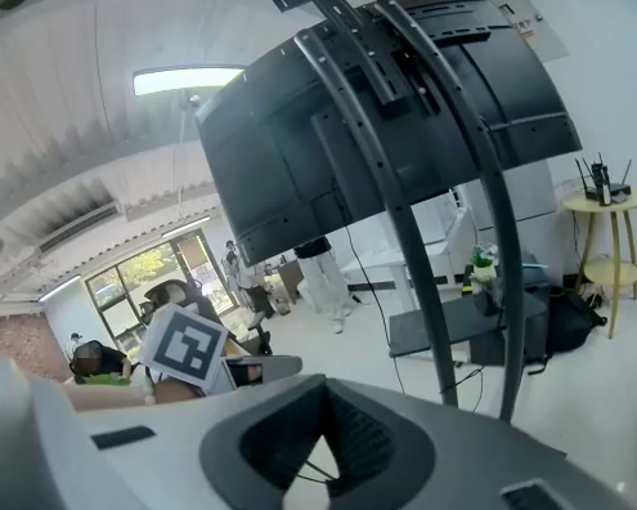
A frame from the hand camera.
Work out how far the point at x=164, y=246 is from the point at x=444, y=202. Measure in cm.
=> 534.4
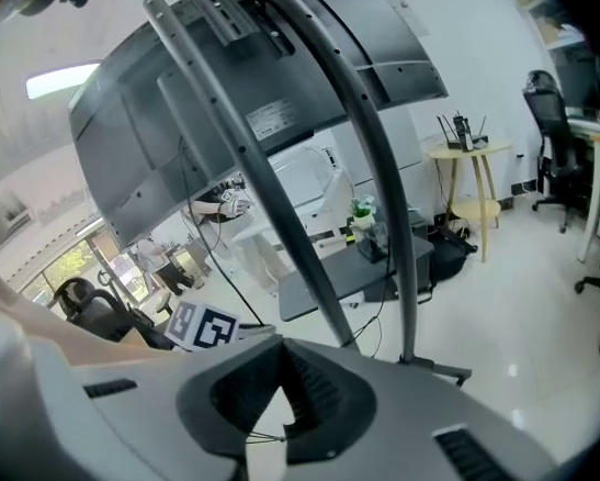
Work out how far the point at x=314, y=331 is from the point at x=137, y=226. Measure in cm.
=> 111.2
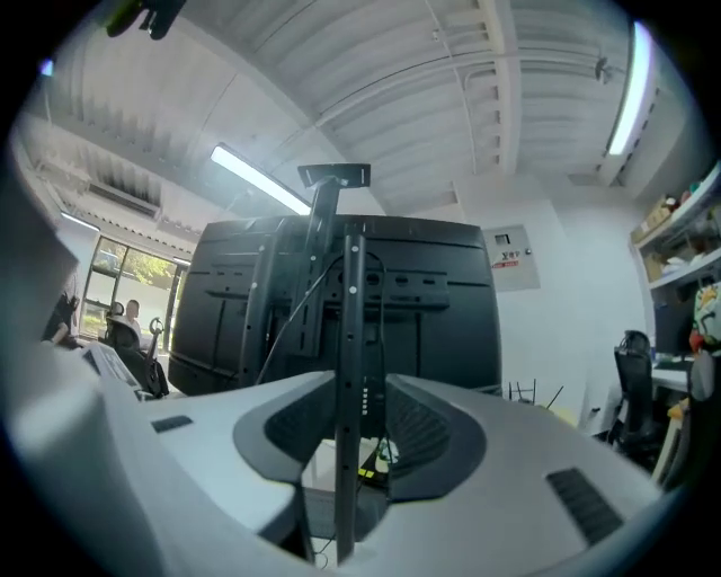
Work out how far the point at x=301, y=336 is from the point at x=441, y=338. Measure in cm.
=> 36.6
